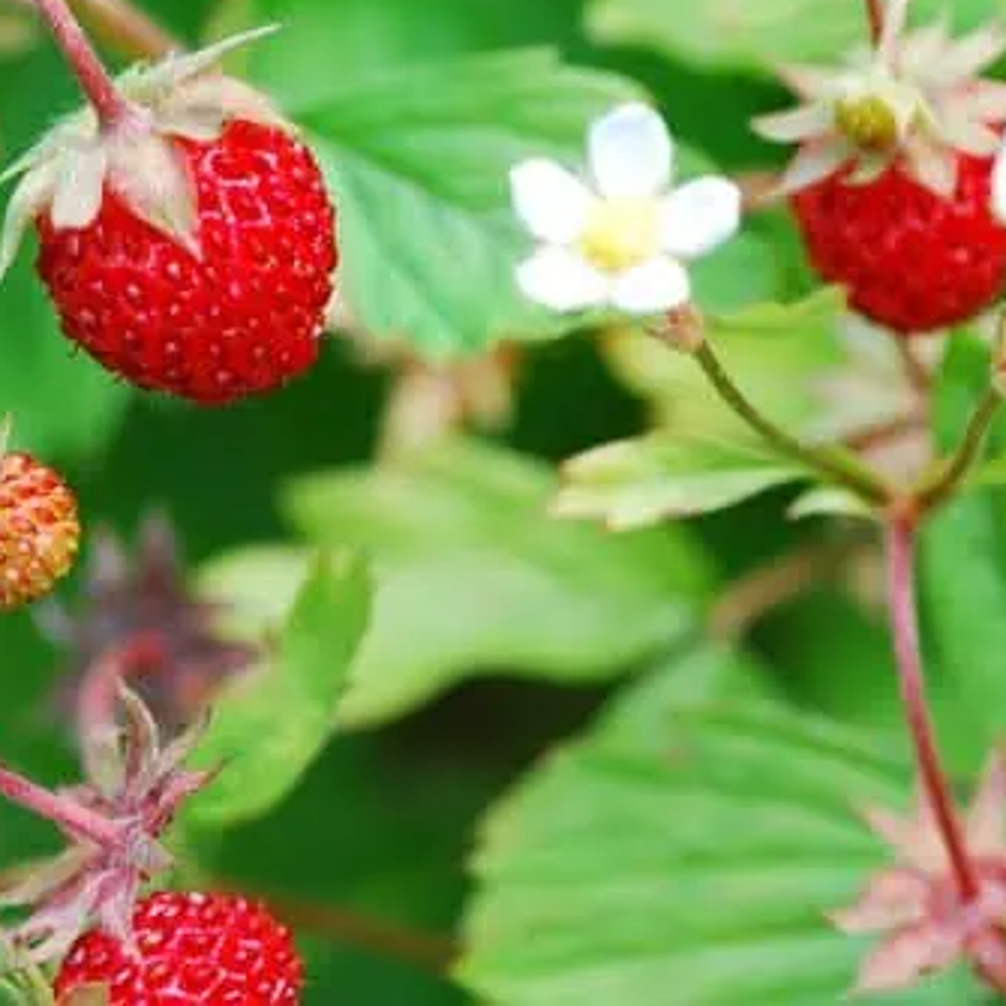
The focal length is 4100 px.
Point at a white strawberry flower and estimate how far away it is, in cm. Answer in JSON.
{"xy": [620, 220], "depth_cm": 20.1}
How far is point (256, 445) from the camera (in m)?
0.301
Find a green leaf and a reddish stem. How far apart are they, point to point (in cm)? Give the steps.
Green leaf: pixel (475, 575), depth: about 26.3 cm
Reddish stem: pixel (917, 698), depth: about 20.7 cm
Gap in the image plane: about 2.0 cm
Depth gap = 26.3 - 20.7 = 5.6 cm
Total distance = sqrt(gap in the image plane^2 + depth gap^2) = sqrt(2.0^2 + 5.6^2) = 5.9 cm
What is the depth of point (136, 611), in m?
0.255
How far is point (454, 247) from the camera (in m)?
0.225
